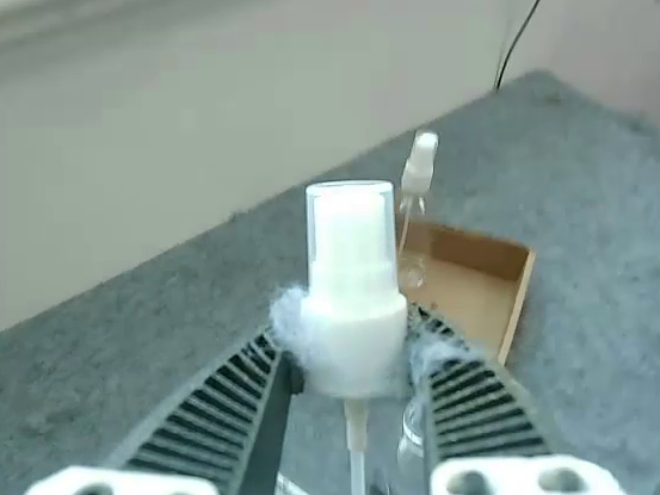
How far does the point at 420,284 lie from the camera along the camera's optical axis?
49.6 centimetres

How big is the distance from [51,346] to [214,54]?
293 mm

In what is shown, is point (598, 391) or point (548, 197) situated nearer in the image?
point (598, 391)

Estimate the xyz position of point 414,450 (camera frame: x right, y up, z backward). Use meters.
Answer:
(0.061, -0.147, -0.393)

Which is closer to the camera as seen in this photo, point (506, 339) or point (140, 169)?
point (506, 339)

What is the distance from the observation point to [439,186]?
592 millimetres

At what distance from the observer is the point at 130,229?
515 mm

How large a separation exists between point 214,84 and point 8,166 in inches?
7.09

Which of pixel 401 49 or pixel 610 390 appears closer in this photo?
pixel 610 390

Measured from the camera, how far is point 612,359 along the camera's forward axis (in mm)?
431

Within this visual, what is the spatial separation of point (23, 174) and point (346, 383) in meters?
0.407

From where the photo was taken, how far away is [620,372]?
1.389ft

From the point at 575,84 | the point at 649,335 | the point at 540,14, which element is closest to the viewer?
the point at 649,335

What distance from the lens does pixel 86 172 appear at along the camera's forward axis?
45.9 cm

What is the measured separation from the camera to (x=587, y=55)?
84.6cm

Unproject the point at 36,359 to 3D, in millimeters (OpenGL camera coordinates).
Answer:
(-253, -97, -469)

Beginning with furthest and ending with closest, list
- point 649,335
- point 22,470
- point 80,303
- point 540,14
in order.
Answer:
point 540,14 > point 80,303 > point 649,335 > point 22,470

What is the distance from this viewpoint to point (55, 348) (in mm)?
476

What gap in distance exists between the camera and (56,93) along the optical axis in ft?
1.347

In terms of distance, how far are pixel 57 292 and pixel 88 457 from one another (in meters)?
0.169

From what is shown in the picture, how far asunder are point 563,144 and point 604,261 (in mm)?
185

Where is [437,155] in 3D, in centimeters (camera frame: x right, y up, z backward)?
(12.6, 10.8, -63.3)

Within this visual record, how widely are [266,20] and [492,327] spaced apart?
1.099 ft
